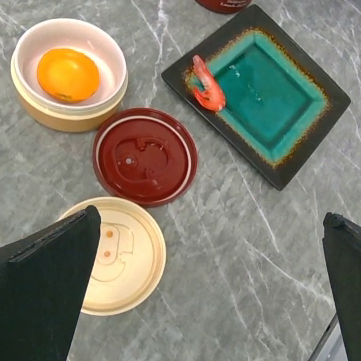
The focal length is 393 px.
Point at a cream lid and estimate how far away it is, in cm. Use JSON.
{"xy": [117, 254], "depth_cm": 40.3}
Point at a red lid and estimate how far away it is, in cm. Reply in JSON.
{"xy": [145, 156], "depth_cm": 45.3}
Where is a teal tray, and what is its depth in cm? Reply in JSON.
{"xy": [307, 121], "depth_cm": 55.1}
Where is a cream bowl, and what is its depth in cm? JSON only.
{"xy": [27, 103], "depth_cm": 39.1}
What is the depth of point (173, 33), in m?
0.535
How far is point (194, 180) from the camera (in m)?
0.472
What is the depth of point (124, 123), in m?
0.453
